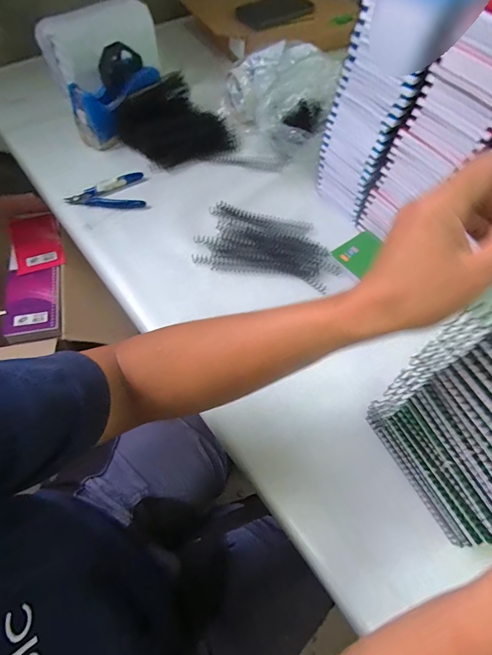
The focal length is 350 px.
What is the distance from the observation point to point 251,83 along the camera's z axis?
620mm

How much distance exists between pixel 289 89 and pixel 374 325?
498 millimetres

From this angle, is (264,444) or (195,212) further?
(195,212)

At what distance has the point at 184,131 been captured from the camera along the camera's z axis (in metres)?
0.616

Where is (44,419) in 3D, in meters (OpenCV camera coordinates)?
(-0.135, 0.061, 0.235)

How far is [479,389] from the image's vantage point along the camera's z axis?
27.3 cm

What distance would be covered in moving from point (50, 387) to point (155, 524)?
33.6cm

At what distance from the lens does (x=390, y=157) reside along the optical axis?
0.450m

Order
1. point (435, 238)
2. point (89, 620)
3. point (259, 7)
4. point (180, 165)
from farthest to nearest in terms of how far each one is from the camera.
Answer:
point (259, 7) → point (180, 165) → point (89, 620) → point (435, 238)

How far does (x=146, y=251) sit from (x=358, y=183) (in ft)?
1.043

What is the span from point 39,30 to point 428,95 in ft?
2.065

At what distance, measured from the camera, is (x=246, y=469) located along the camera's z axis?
39.0cm

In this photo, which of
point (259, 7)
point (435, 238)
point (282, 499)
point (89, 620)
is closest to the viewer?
point (435, 238)

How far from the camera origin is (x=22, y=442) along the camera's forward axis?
230mm

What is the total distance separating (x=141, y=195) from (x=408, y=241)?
470 mm

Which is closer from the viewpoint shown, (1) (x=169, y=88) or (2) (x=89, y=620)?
(2) (x=89, y=620)

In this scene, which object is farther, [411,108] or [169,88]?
[169,88]

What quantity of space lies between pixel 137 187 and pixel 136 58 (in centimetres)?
22.3

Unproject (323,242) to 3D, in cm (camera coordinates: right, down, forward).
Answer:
(11.8, -13.0, 53.7)

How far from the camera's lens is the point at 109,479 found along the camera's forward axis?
0.459 metres

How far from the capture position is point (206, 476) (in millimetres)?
520

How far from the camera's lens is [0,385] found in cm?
21.6

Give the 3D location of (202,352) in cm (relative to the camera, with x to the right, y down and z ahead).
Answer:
(-3.4, 2.0, 27.3)
